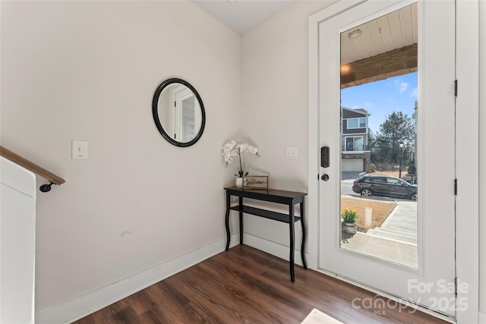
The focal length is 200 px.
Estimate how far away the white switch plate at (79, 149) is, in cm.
140.6
